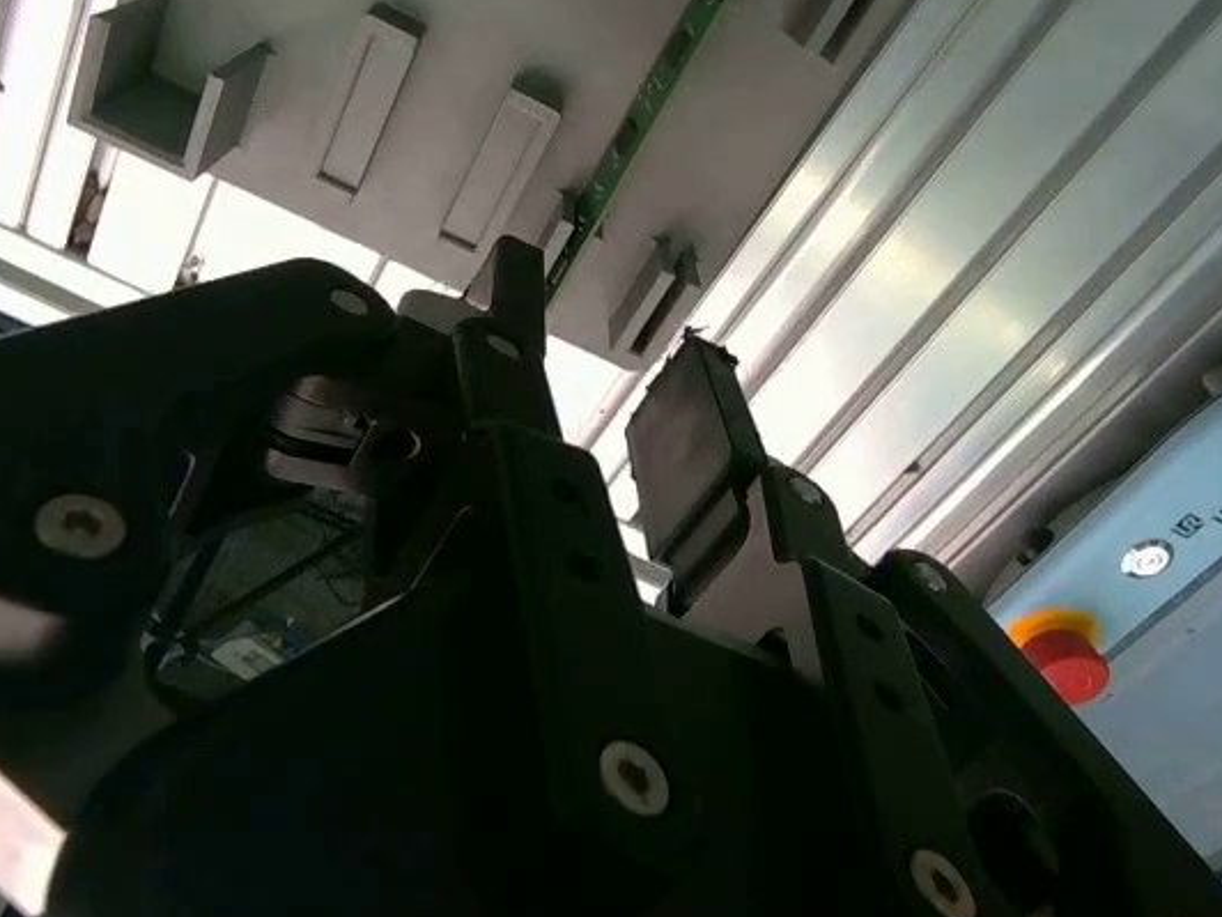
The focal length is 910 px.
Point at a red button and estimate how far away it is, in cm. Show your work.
Position in the image: (1062, 653)
Opposite edges: (1043, 633), (1099, 695)
Apparent span = sqrt((1099 - 1043)**2 + (695 - 633)**2) = 84 px
Actual span ~ 2.9 cm
Depth = focal length * actual span / apparent span = 910 * 2.9 / 84 = 31.4 cm
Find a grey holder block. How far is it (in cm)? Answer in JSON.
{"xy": [180, 127], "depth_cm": 27.2}
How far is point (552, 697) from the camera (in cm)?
6.8
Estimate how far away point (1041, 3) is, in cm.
26.8
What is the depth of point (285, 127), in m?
0.290
